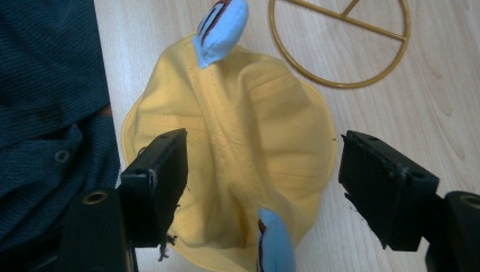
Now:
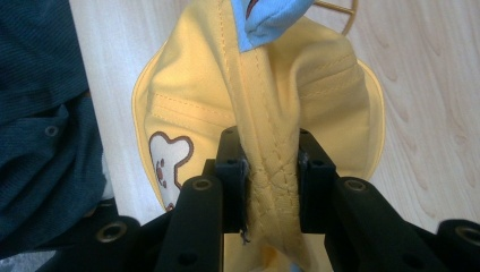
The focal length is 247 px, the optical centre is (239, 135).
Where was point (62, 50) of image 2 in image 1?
[79, 61]
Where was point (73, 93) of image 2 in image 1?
[86, 111]
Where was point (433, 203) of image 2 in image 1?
out of view
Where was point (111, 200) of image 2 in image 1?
hidden
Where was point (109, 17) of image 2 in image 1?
[139, 28]
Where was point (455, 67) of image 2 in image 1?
out of view
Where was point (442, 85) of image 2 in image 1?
out of view
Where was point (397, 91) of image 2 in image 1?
[453, 126]
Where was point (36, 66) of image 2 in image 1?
[48, 78]
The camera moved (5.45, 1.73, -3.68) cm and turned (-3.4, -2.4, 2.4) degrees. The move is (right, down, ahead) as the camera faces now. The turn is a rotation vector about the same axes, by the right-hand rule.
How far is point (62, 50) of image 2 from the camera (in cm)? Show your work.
Match in image 1: (79, 61)
Lens distortion: small
Without the rotation = (79, 61) rotated by (3.4, 2.4, -2.4) degrees = (87, 53)
Parallax in x = 87 - 62 = 25 px
Pixels from centre = 87 - 239 = -152 px
Depth = (focal length · move right - pixels from centre · move ahead) / parallax = (247 · 5.45 - (-152) · (-3.68)) / 25 = (1346.15 - 559.36) / 25 = 786.79 / 25 = 31.5 cm
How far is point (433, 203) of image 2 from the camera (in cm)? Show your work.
Match in image 1: out of view, so can't triangulate
Depth by eye ≈ 29.1 cm
